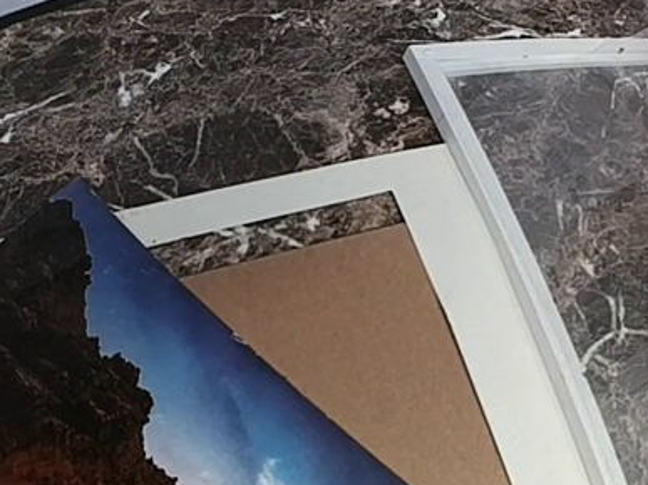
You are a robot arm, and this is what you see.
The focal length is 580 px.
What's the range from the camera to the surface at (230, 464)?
260 mm
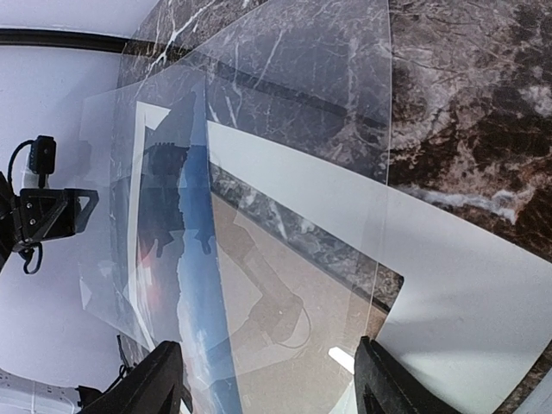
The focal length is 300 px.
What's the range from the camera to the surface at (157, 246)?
276 mm
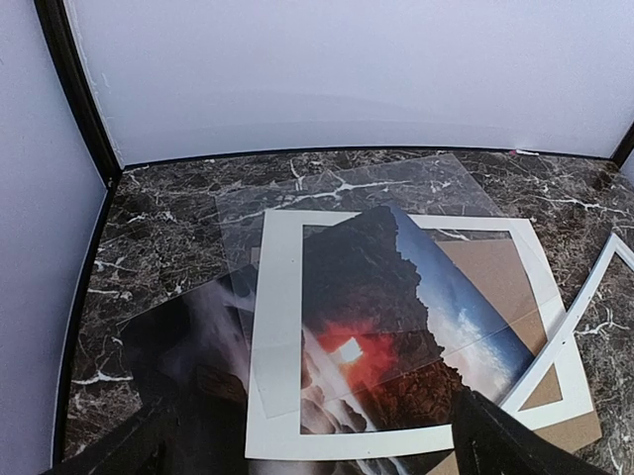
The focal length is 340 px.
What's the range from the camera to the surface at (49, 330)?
317 mm
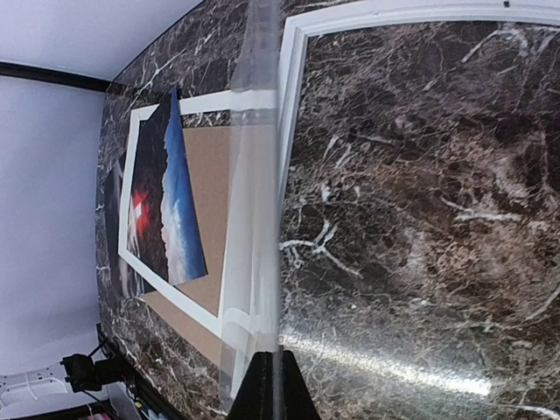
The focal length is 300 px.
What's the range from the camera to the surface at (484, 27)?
158 mm
